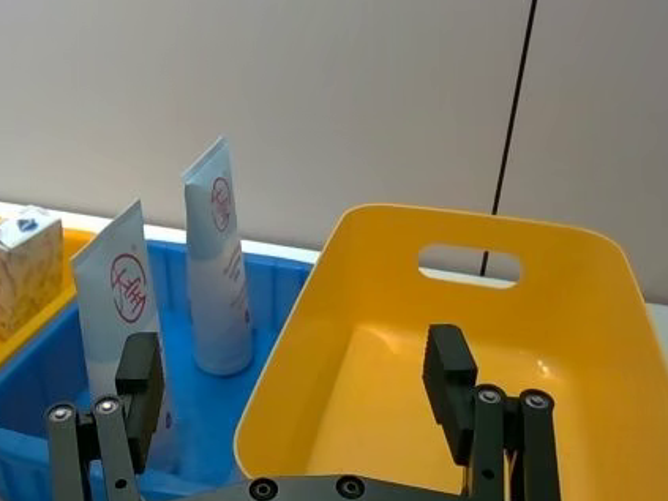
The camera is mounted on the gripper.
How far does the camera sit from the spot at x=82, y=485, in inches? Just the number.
5.3
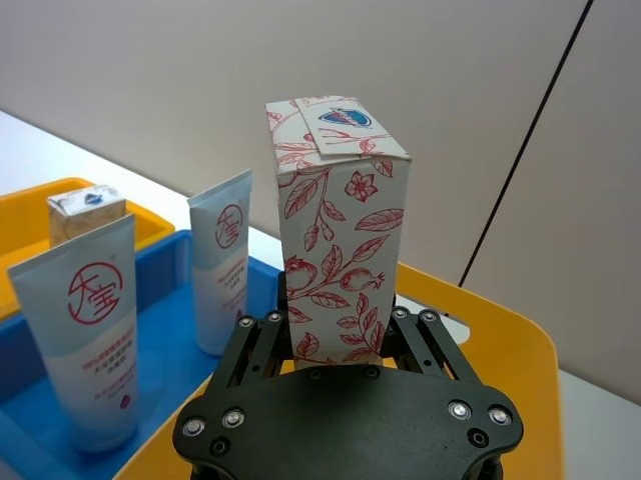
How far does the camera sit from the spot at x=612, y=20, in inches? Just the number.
13.3
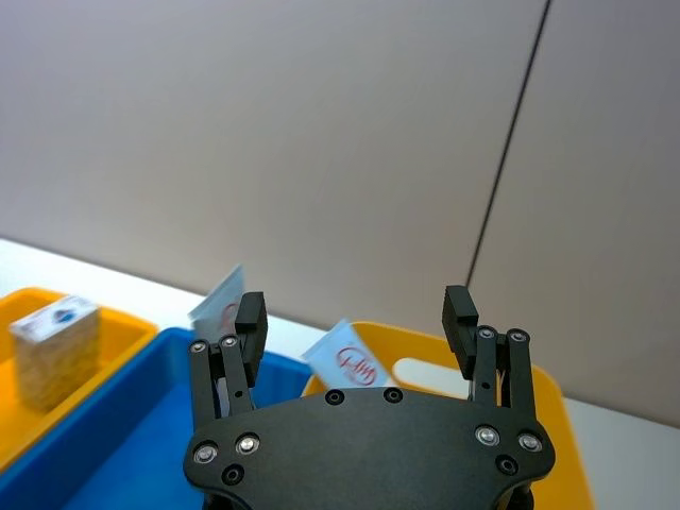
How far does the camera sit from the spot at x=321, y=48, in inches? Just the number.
17.1
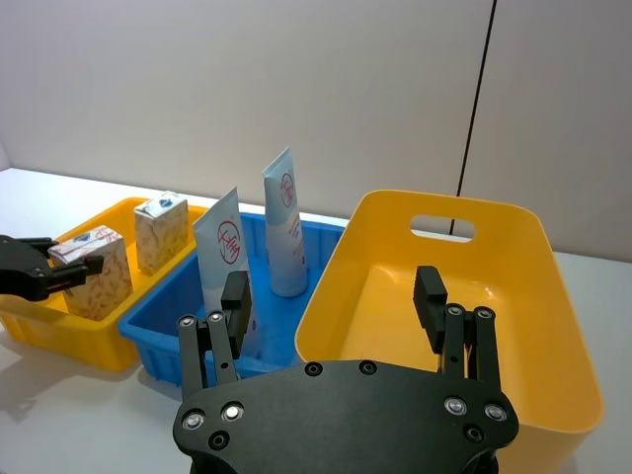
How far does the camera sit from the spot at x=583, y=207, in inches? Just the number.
22.2
